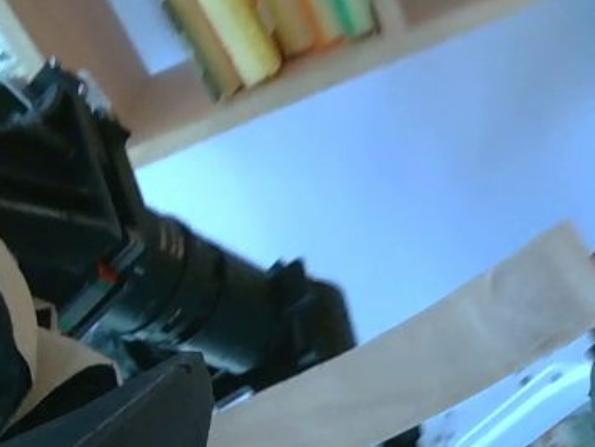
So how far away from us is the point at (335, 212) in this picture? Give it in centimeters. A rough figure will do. 77 cm
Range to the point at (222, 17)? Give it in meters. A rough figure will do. 0.47 m
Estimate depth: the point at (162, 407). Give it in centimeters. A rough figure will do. 11 cm
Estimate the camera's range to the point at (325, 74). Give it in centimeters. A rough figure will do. 47 cm
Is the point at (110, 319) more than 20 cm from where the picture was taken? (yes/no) Yes
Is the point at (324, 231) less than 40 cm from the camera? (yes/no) No
